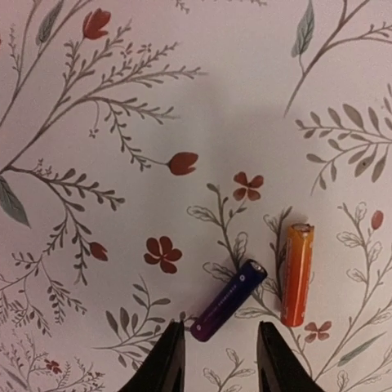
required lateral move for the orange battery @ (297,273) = Right.
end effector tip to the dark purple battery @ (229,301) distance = 0.016 metres.
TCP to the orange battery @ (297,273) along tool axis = 0.015 metres.
